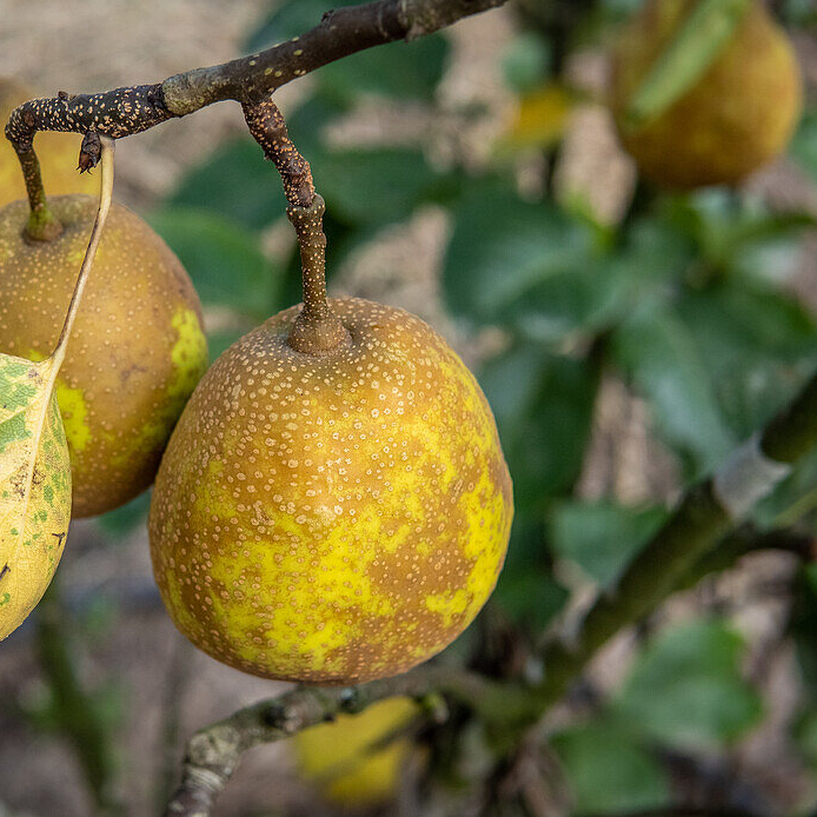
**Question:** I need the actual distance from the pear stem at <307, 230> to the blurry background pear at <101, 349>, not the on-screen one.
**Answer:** approx. 6.0 cm

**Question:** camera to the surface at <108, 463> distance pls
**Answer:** approx. 29.9 cm

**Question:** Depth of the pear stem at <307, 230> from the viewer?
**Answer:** approx. 25.6 cm

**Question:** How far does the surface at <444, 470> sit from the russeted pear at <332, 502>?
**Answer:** approx. 2.5 cm

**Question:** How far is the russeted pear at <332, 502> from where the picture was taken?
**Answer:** approx. 26.1 cm

